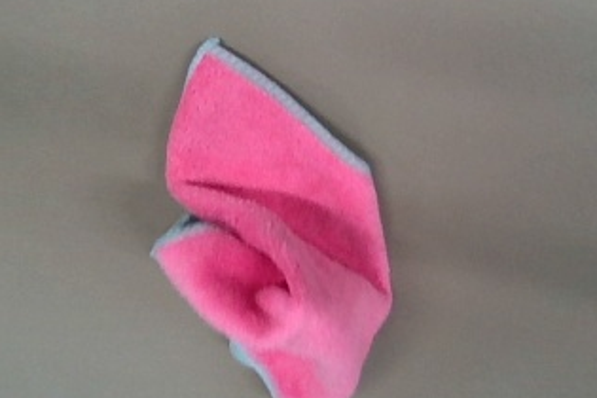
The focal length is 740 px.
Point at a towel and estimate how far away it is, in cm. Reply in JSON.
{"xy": [279, 264], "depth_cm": 31.5}
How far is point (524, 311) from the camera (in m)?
0.40
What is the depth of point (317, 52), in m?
0.35
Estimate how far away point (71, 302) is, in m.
0.41
